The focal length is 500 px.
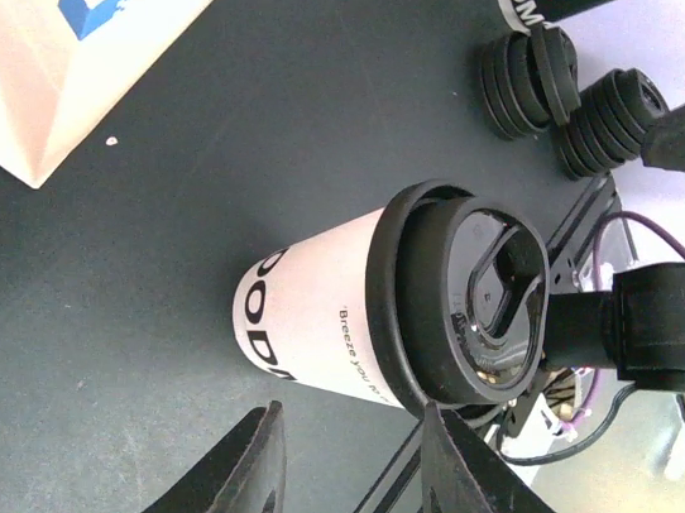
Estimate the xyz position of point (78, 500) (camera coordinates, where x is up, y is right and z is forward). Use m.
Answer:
(-0.091, -0.098, 0.183)

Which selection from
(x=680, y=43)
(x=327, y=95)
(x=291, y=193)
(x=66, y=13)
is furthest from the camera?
(x=680, y=43)

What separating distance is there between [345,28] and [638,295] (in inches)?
10.49

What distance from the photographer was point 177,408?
213 millimetres

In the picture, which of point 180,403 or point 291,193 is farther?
point 291,193

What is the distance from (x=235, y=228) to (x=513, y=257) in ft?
0.430

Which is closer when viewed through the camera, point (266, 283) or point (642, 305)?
point (266, 283)

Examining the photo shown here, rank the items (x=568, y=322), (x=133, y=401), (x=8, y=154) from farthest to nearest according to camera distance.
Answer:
1. (x=568, y=322)
2. (x=133, y=401)
3. (x=8, y=154)

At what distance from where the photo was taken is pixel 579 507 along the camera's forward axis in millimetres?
456

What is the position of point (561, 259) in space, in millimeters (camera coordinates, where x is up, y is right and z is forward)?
(-3, 212, 475)

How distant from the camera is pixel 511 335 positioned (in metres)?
0.172

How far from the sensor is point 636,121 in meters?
0.467

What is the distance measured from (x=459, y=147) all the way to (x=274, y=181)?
18.6cm

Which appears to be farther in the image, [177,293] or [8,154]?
[177,293]

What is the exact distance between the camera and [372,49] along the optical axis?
0.333 m

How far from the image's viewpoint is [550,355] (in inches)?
15.51

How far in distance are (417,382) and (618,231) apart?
577 mm

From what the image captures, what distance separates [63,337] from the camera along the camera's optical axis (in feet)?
0.614

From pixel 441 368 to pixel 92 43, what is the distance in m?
0.124

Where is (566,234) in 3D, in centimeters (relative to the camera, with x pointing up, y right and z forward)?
(2.3, 23.3, 51.0)

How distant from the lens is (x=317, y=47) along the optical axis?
0.298 metres

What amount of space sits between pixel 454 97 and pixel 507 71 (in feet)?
0.173

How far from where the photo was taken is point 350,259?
6.56 inches
